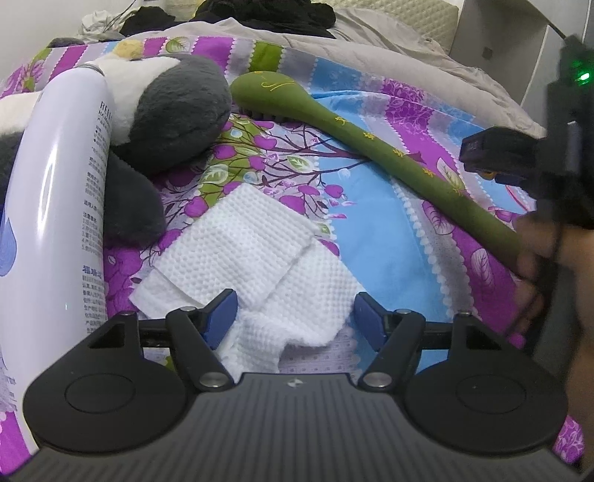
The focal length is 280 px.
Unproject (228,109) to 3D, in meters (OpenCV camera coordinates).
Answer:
(-0.060, -0.109, 0.225)

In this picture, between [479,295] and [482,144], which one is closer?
[482,144]

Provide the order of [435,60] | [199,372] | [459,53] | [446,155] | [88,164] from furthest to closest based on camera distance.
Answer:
[459,53] → [435,60] → [446,155] → [88,164] → [199,372]

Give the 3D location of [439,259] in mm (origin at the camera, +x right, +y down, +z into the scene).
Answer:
(112, 21, 198)

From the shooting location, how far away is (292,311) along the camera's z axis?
146 mm

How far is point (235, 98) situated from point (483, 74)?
43.55 inches

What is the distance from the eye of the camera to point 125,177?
0.152 metres

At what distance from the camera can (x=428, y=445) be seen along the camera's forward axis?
0.118 feet

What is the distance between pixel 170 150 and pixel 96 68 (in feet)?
0.291

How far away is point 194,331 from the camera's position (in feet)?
0.271

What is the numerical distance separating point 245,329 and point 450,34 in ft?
6.763

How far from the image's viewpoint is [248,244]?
166 mm

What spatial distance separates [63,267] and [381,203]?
0.235m

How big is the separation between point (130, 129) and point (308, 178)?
0.161m

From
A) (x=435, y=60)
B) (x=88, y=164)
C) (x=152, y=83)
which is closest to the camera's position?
(x=88, y=164)

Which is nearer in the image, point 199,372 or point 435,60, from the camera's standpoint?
point 199,372

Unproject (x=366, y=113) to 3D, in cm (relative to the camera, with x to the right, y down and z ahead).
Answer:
(10.2, -17.4, 37.0)

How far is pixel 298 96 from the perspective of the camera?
1.040 ft

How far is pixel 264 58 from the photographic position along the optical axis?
375mm

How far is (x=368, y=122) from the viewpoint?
35.4cm

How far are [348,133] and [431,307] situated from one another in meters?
0.200

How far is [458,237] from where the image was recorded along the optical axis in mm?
222

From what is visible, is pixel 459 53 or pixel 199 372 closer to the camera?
pixel 199 372
